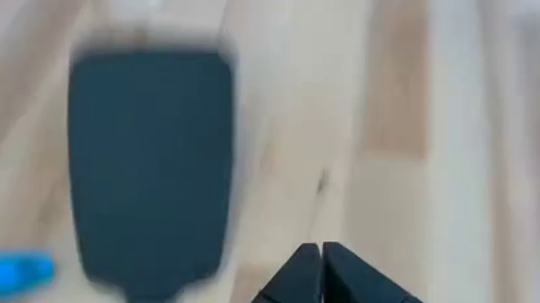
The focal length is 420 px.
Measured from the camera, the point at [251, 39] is 26.2 centimeters away.
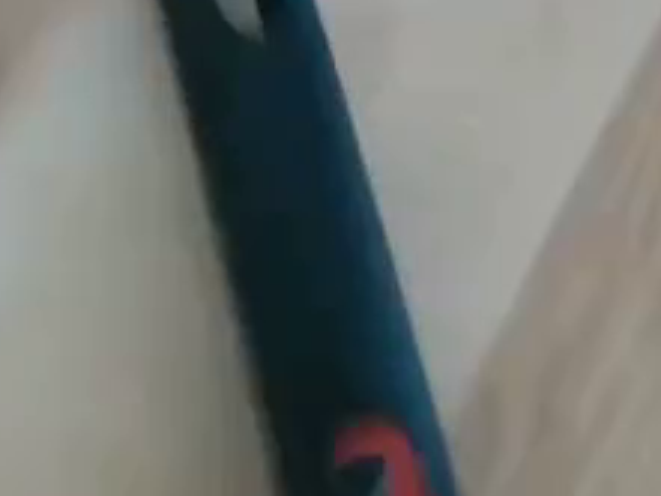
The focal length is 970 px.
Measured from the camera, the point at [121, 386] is 15.5 centimeters away.
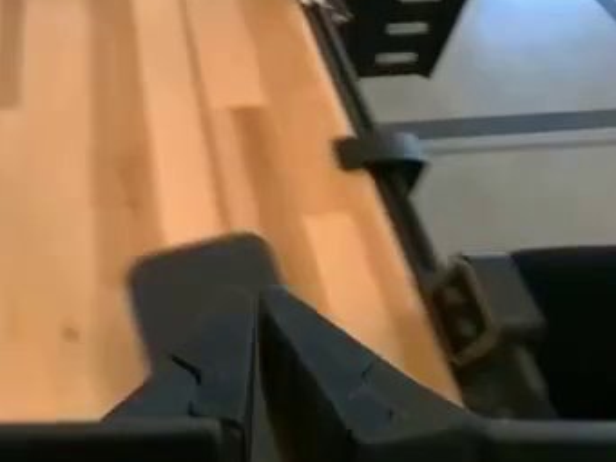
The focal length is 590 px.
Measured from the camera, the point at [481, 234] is 153.0 centimeters away.
